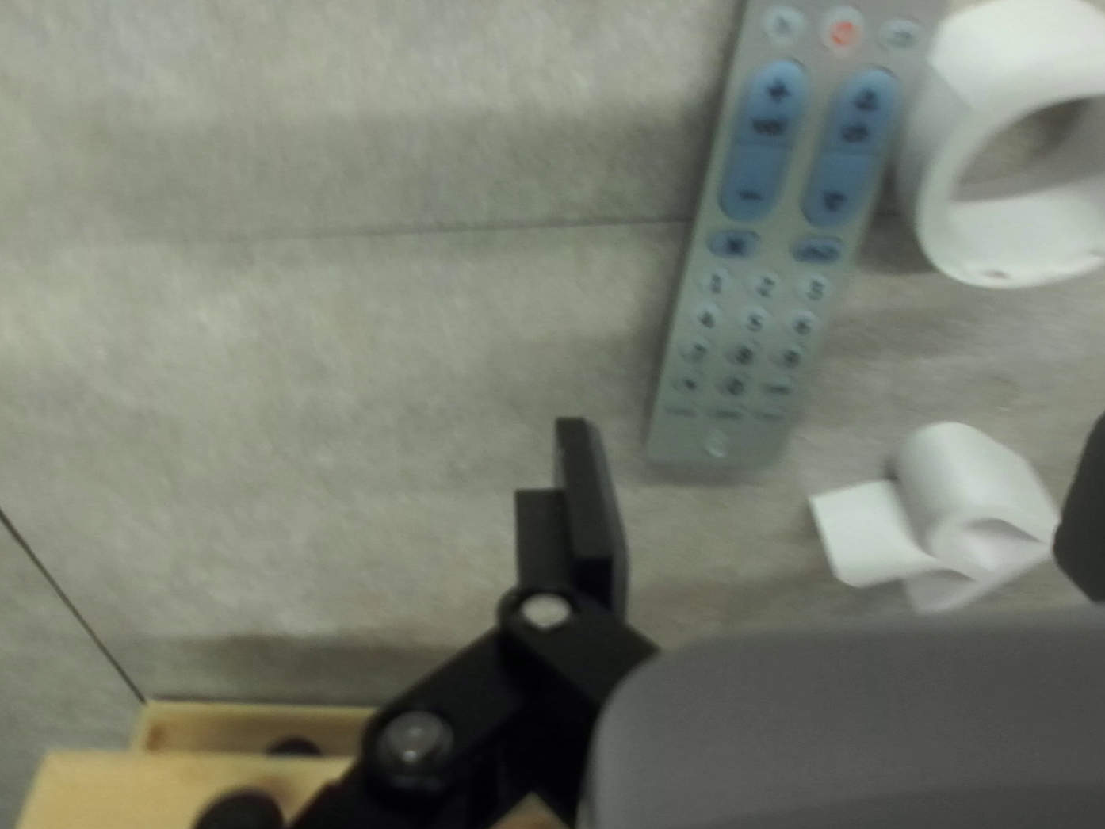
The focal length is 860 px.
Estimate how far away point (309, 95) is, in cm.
22.9
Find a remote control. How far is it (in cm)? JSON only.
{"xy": [830, 58], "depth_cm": 20.6}
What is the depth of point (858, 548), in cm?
32.8
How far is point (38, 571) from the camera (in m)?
0.383
